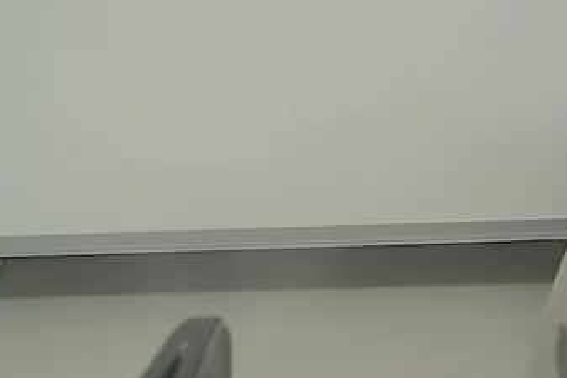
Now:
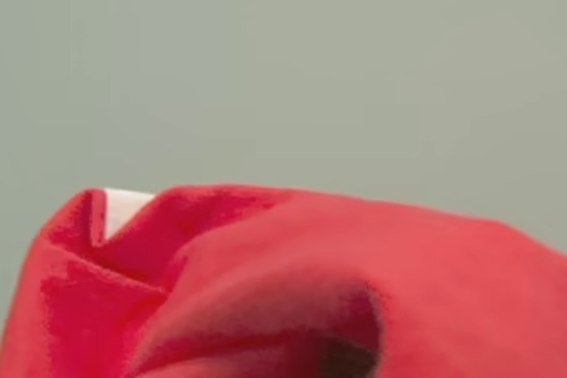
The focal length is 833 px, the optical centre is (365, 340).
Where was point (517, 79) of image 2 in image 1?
out of view
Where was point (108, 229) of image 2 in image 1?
out of view
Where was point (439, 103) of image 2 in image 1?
out of view
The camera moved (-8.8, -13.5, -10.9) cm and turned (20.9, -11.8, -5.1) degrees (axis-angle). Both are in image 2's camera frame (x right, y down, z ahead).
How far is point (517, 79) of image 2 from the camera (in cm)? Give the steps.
Match in image 1: out of view, so can't triangulate
Depth ≈ 58.9 cm
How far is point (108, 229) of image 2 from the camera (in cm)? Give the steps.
Match in image 1: out of view, so can't triangulate
Depth ≈ 16.2 cm
